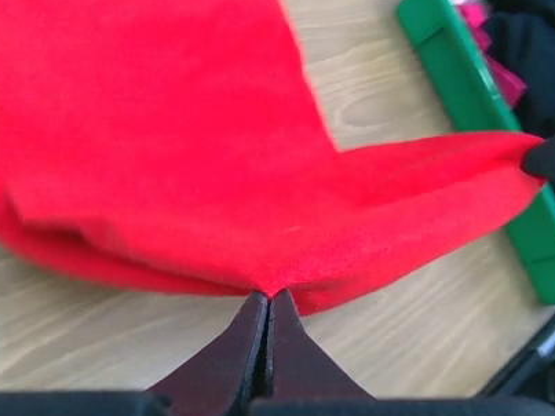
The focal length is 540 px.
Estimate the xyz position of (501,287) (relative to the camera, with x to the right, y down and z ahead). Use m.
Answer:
(0.215, 0.076, 0.506)

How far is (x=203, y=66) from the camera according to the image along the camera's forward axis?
382mm

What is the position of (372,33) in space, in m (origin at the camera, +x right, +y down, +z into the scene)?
(0.092, -0.168, 0.525)

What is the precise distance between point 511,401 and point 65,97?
321 millimetres

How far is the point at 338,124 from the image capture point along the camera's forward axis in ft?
1.493

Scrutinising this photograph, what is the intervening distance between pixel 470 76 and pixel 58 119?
0.375 meters

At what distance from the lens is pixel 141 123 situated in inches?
13.30

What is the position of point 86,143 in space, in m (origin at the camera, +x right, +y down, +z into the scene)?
(-0.109, -0.036, 0.311)

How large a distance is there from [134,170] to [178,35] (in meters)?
0.113

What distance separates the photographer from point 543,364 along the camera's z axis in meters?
0.493

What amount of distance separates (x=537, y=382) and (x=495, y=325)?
0.065 meters

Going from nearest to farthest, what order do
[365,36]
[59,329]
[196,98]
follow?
[59,329] → [196,98] → [365,36]

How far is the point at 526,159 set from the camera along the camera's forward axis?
0.302 m

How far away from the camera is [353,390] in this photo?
0.082 metres

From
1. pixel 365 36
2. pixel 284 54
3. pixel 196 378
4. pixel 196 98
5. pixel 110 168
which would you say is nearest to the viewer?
pixel 196 378

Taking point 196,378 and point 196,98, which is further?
point 196,98

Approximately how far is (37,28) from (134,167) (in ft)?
0.327

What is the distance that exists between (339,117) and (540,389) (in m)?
0.306

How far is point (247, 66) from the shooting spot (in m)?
0.405

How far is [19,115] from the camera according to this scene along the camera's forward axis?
0.295 metres

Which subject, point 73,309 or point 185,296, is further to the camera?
point 185,296

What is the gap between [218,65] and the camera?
0.391 m

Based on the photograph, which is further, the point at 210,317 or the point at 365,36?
the point at 365,36
